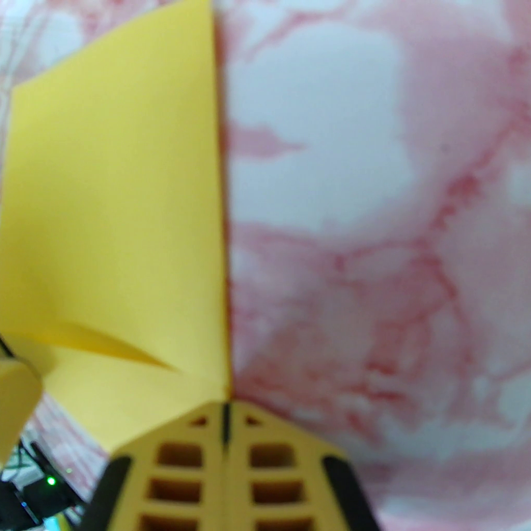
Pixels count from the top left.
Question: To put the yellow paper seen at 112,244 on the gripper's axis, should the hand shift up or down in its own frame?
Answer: up

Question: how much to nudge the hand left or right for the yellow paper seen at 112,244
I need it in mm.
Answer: left 38 millimeters

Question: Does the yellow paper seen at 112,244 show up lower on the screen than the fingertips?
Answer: no

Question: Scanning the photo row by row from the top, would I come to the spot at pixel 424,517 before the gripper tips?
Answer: no

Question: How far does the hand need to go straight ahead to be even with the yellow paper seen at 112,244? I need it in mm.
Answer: about 34 millimeters

